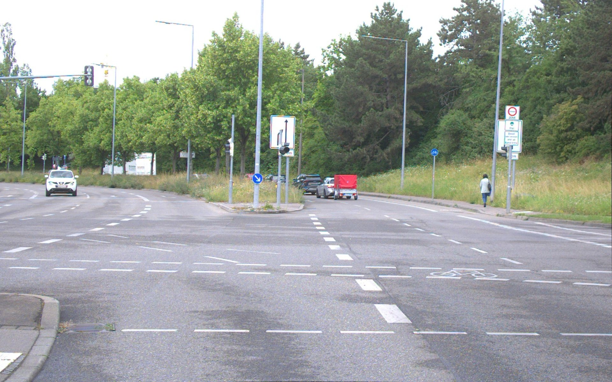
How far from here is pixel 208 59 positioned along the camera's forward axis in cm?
7195

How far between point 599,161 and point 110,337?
6269 centimetres

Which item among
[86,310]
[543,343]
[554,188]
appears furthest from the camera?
[554,188]

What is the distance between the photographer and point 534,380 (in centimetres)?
815

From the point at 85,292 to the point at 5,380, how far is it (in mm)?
5566

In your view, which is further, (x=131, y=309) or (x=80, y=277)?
(x=80, y=277)

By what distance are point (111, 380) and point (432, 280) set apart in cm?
837

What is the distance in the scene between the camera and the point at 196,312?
11599 millimetres

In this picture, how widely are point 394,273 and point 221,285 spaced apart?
336 cm

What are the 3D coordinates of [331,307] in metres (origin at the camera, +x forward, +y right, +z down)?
(12.36, 0.32, 1.35)

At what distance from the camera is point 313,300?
12.9 m

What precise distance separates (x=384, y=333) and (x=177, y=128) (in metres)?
70.2

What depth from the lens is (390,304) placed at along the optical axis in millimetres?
12666

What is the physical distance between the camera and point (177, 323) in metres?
10.8

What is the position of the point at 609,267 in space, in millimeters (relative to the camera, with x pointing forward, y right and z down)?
(18717, 5242, 1377)

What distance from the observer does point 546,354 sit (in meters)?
9.33

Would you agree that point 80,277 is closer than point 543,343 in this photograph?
No

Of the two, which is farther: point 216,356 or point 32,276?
point 32,276

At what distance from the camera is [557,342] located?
32.4 ft

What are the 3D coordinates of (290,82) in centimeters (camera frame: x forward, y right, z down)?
(6249, -75, -594)

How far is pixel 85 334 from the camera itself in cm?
1029

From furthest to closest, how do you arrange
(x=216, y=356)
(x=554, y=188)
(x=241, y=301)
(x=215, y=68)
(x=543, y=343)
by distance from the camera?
(x=215, y=68) → (x=554, y=188) → (x=241, y=301) → (x=543, y=343) → (x=216, y=356)

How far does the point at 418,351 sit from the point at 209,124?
173 ft
